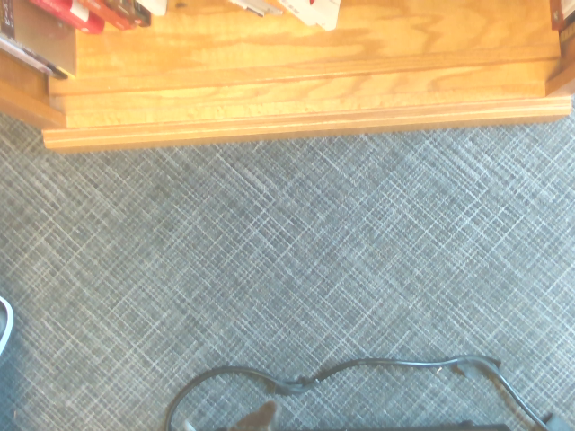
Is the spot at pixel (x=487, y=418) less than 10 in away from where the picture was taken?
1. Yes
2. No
2
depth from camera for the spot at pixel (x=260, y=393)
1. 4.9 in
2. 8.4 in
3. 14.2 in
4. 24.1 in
3
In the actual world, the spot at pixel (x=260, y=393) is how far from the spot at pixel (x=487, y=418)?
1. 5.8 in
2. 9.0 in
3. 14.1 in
1
